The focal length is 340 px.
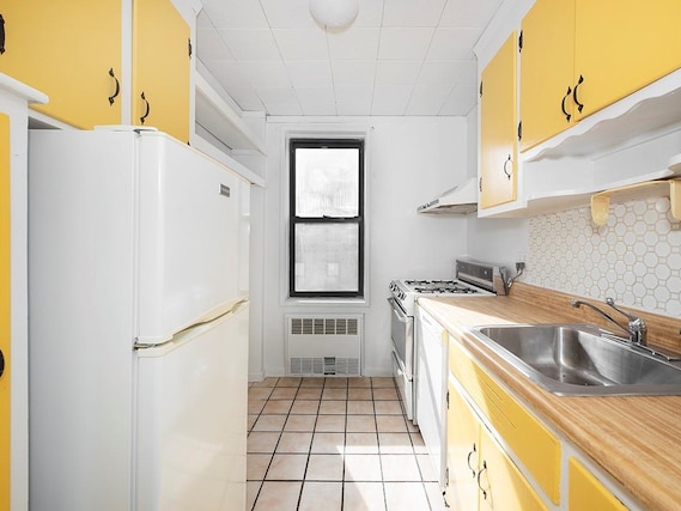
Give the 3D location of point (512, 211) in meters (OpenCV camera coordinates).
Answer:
(0.90, -0.23, 1.76)

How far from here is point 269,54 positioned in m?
2.29

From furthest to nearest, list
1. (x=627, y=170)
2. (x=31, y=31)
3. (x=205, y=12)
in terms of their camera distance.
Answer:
(x=205, y=12)
(x=627, y=170)
(x=31, y=31)

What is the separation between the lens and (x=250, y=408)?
2749 millimetres

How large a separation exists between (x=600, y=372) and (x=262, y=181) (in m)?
2.84

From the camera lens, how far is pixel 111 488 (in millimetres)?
906

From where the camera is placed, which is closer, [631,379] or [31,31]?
[31,31]

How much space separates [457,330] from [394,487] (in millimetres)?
1025

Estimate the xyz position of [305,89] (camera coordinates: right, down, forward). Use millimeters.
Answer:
(-272, -1336, 2781)

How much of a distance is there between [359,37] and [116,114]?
1.47 metres

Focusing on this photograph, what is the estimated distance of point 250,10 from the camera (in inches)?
73.0

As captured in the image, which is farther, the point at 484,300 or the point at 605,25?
the point at 484,300

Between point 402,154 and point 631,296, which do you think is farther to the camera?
point 402,154

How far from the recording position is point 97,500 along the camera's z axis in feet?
3.00

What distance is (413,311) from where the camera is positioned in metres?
2.38

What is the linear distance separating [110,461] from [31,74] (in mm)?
1015

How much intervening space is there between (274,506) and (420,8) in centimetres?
264

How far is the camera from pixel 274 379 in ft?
10.8

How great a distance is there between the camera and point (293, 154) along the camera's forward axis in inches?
136

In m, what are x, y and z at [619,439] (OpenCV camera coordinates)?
(0.53, 0.35, 0.64)

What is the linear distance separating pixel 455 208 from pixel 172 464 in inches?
97.4

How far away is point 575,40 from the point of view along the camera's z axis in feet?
3.84

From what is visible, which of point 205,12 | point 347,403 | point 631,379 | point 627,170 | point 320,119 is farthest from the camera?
point 320,119
